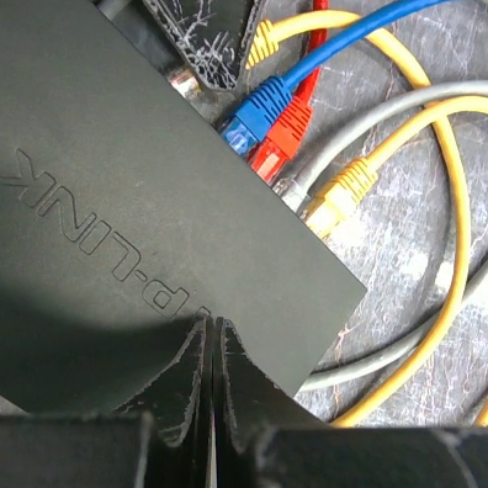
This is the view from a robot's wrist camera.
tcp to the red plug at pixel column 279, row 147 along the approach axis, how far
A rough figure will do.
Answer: Something like 6cm.
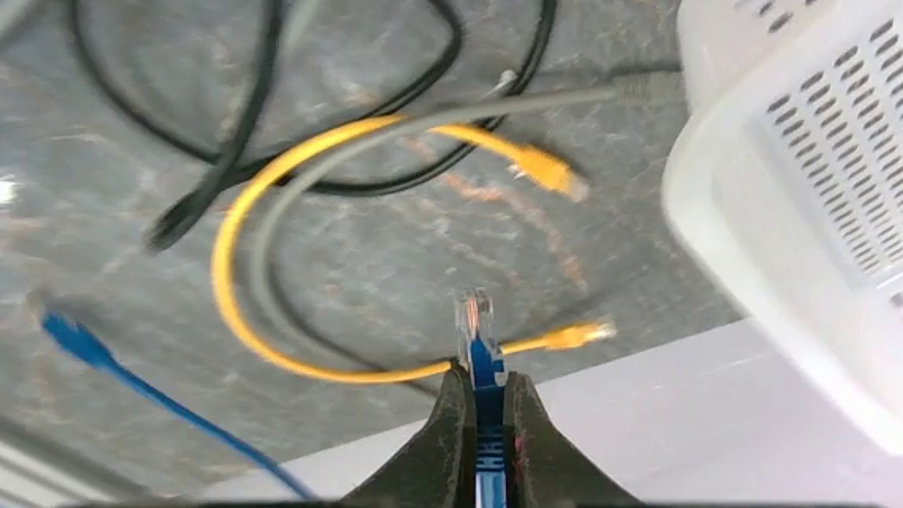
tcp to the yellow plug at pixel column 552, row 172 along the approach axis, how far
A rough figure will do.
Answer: Something like 15cm.
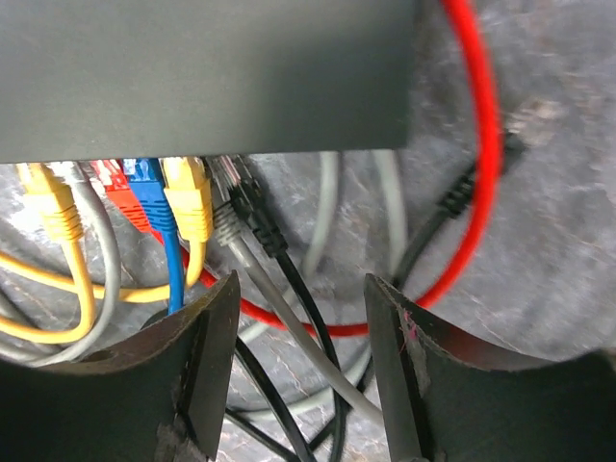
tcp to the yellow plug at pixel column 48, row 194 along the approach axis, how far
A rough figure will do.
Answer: Something like 2cm.
